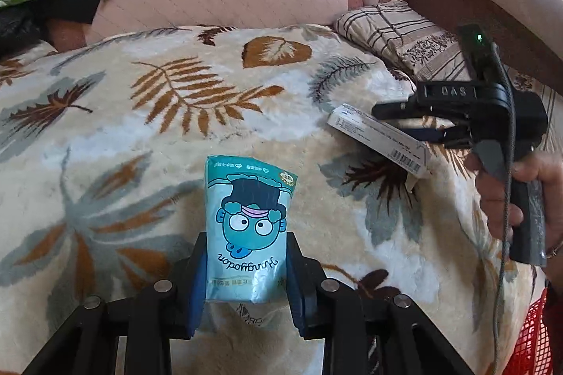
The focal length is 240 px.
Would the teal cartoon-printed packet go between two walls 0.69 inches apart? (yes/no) No.
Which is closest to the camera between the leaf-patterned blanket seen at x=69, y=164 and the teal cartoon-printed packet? The teal cartoon-printed packet.
